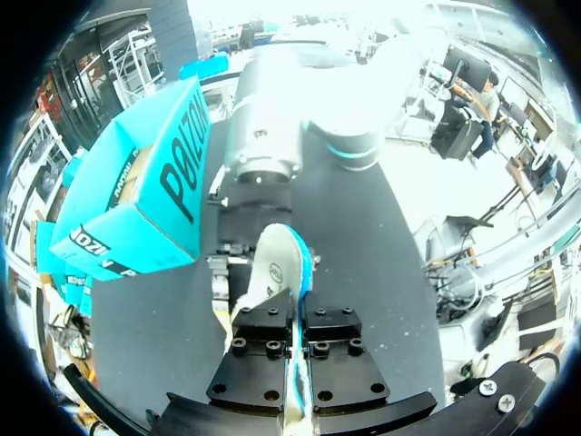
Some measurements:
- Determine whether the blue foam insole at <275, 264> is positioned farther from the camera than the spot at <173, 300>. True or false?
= False.
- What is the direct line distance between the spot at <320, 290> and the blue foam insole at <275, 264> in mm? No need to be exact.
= 134
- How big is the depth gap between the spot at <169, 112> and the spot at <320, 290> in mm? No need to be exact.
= 108
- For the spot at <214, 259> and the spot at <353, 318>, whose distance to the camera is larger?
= spot at <214, 259>
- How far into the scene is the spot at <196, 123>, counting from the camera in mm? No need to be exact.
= 313
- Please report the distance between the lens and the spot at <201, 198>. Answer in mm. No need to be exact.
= 312
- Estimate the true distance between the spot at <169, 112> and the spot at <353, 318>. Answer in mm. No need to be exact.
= 561
